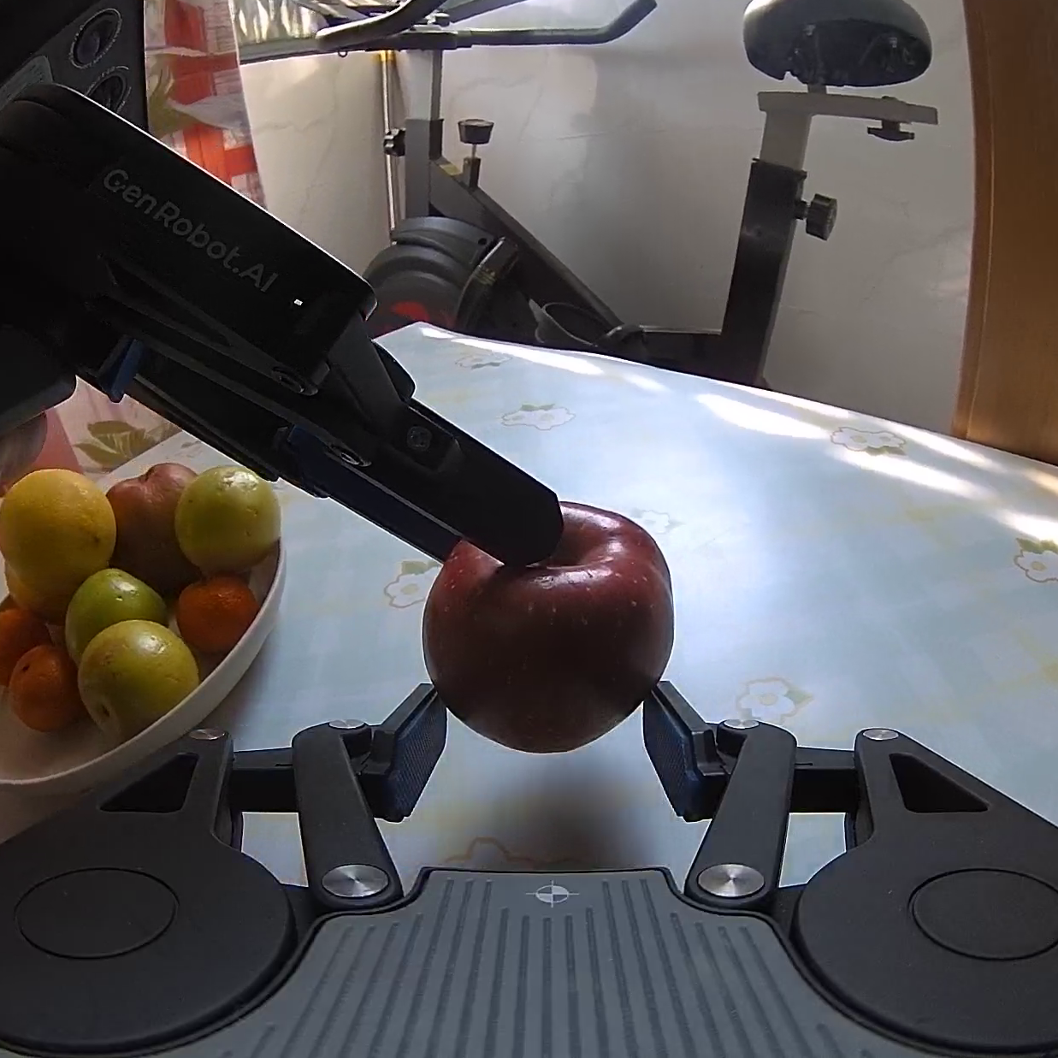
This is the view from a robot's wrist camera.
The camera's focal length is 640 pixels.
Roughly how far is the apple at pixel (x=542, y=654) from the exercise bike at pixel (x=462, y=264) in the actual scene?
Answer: Just about 95.2 centimetres.
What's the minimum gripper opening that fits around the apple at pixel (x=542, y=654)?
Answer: About 5.2 centimetres across.
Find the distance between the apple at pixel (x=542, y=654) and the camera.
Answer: Approximately 11.5 centimetres.
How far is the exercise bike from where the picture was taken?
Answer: About 93.5 centimetres.
